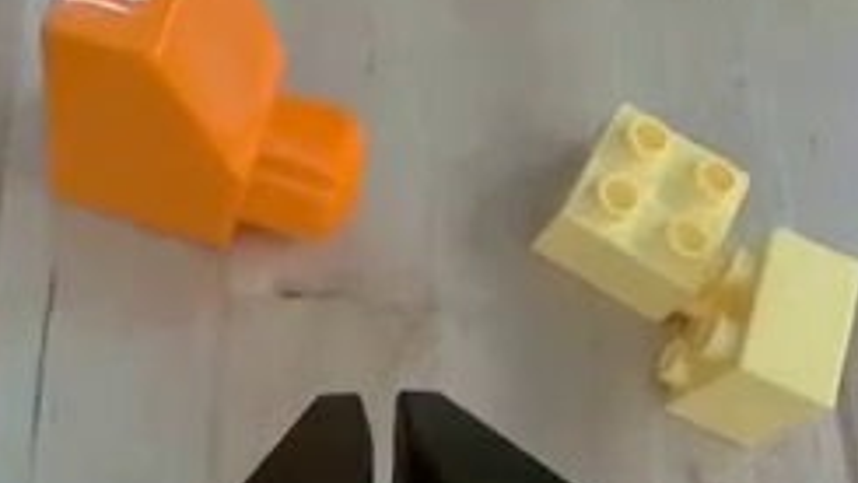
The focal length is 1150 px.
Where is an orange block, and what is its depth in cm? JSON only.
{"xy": [187, 148], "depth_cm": 20.0}
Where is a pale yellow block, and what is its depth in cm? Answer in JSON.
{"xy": [639, 229], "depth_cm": 22.8}
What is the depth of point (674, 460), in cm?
23.2
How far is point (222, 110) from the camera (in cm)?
19.7
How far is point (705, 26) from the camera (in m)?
0.275
